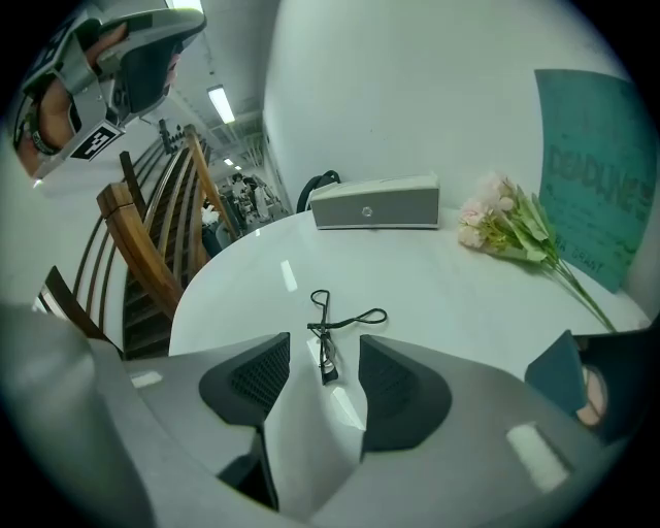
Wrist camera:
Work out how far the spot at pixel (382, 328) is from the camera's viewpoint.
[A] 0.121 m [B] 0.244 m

A

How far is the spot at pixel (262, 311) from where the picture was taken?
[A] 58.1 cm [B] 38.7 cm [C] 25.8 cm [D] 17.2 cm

D

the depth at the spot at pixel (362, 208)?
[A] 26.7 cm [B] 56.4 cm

A

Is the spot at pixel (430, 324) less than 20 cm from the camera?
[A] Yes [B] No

A

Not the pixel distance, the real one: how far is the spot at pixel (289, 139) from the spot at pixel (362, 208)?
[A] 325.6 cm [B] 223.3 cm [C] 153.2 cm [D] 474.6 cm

C

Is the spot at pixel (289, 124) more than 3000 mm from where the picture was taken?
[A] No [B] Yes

A

